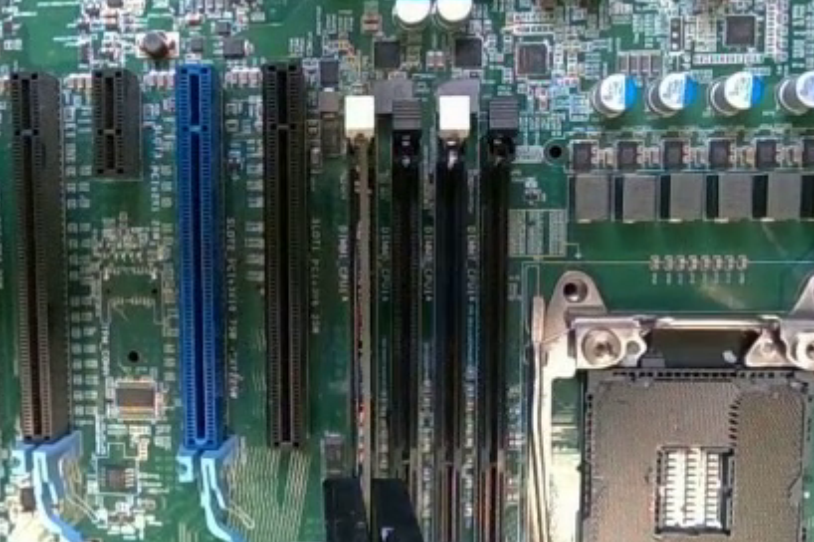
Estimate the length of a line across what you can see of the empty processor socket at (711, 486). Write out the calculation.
Physical size: about 4.8 cm
Edges: (588, 482), (797, 490)
Size in the image = sqrt((797 - 588)^2 + (490 - 482)^2) = 209 px
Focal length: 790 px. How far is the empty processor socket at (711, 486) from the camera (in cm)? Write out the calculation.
Depth = focal length * physical size / size in the image = 790 * 4.8 / 209 = 18.1 cm
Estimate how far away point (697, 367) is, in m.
0.181
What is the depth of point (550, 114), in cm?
18.2
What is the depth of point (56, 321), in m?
0.197
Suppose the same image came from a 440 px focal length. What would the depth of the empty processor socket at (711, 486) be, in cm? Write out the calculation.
Depth = focal length * physical size / size in the image = 440 * 4.8 / 209 = 10.1 cm
